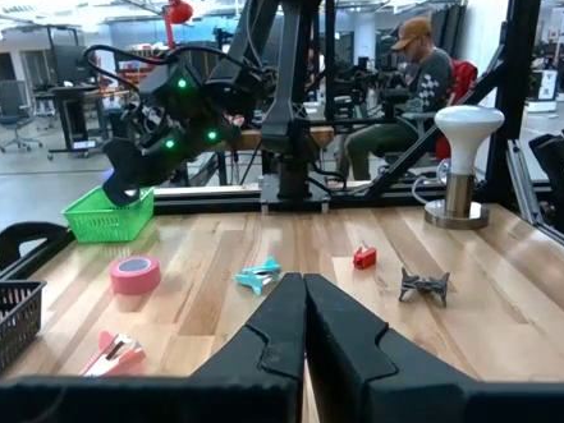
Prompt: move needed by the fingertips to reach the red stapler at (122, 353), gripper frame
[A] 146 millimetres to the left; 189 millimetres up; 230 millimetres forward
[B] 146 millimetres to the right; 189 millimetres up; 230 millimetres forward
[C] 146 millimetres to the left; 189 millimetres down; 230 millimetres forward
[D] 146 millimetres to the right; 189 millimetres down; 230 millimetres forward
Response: C

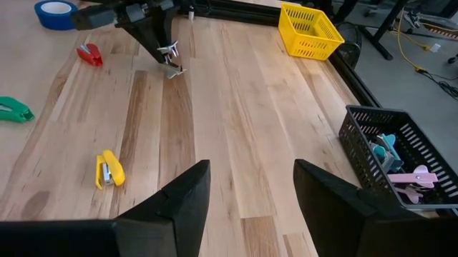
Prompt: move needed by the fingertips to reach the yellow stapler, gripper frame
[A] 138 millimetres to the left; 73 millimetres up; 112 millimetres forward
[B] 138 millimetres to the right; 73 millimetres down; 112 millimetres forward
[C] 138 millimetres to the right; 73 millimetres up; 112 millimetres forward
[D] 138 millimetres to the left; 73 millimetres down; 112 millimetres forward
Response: D

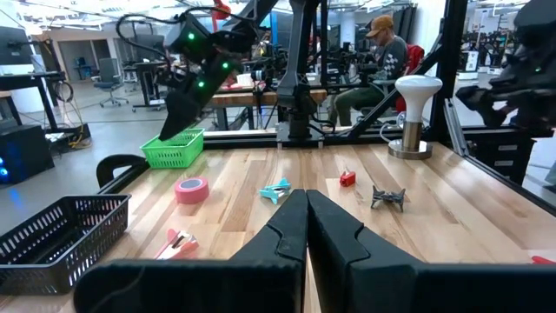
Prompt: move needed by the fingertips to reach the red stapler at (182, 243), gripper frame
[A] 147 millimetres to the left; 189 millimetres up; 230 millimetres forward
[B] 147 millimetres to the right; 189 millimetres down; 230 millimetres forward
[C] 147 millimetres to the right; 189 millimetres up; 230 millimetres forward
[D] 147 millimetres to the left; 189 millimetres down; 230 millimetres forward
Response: D

